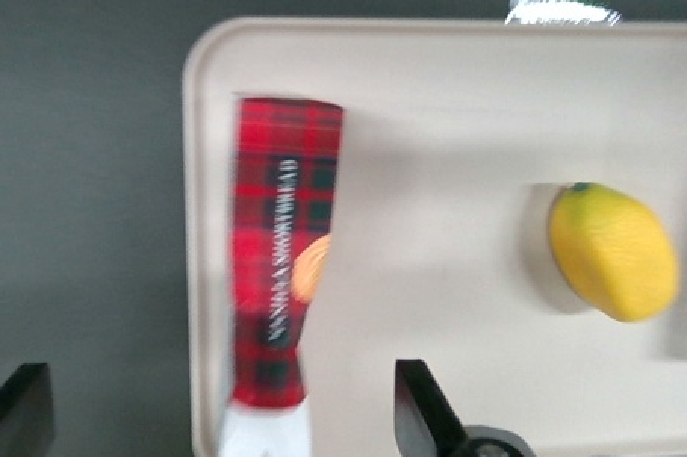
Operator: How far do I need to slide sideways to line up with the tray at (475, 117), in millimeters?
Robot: 137 to the right
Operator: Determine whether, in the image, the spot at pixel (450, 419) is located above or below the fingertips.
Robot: below
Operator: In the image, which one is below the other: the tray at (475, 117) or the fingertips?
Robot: the fingertips
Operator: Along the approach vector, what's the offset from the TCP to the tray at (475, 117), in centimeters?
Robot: 18.7
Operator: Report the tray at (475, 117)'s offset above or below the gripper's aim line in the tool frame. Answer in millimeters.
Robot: 57 up
